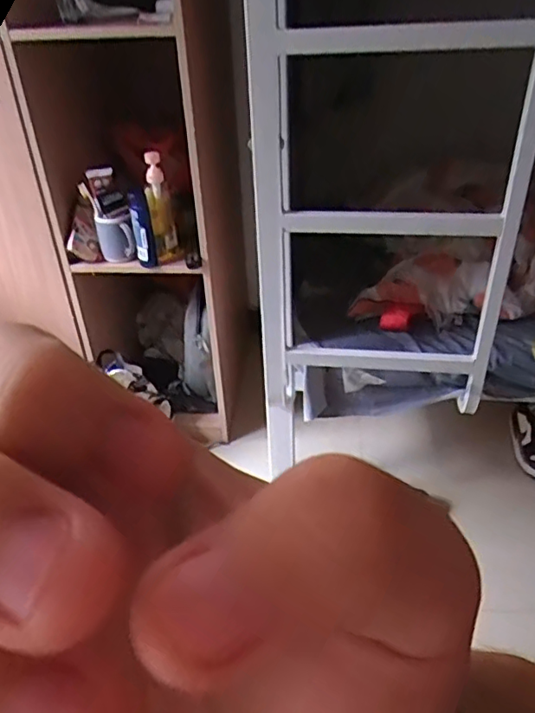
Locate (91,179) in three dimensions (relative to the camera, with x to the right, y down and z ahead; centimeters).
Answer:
(-39.9, -40.1, 129.5)

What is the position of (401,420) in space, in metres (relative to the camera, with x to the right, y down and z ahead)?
(0.366, 0.177, 1.564)

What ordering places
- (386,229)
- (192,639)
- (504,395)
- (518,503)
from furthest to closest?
(518,503)
(504,395)
(386,229)
(192,639)

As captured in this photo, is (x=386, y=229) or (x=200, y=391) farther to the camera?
(x=200, y=391)

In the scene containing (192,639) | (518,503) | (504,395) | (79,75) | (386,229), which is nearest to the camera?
(192,639)

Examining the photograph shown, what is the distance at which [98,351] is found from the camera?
1.525 m

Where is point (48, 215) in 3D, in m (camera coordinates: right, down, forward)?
(-0.502, -0.322, 1.307)

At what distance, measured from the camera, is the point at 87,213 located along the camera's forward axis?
52.51 inches

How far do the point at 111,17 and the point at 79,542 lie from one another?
1.346 m

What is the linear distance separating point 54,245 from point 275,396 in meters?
0.644

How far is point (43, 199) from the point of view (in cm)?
128.4

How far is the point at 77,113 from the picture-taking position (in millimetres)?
1398

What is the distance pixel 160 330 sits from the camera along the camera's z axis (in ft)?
6.386

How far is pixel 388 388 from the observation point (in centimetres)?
120.9

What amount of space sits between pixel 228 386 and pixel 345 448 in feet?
1.216

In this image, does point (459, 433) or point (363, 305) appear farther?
point (459, 433)

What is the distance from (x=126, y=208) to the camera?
1.293 m

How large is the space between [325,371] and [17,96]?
32.88 inches

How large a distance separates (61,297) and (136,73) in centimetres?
62.5

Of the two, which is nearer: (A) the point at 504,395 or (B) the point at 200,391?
(A) the point at 504,395

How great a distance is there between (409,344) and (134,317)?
935mm

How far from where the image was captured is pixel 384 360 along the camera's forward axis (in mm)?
1078

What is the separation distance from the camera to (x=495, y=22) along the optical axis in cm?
59.8
